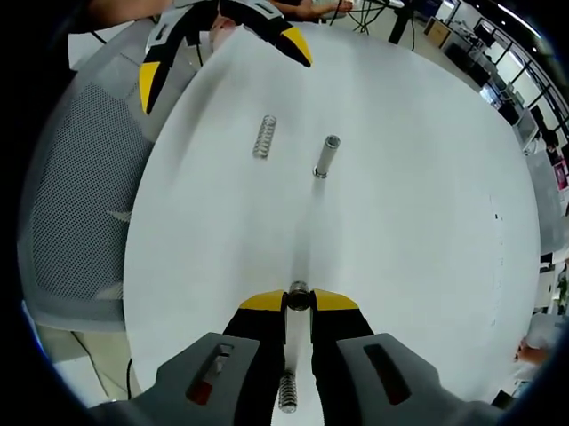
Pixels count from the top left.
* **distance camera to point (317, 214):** 178 mm.
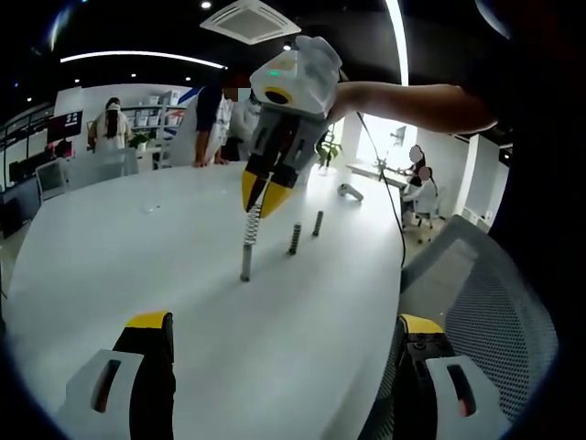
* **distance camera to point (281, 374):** 148 mm.
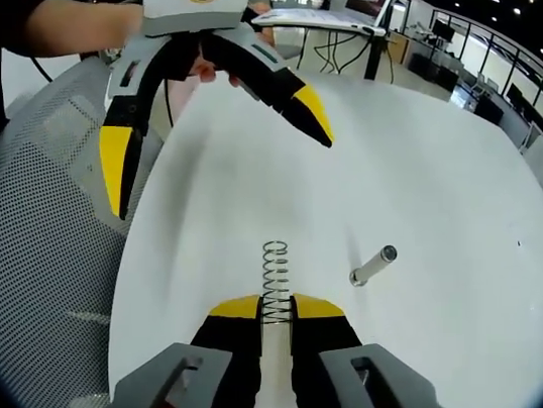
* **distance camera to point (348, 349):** 54 mm.
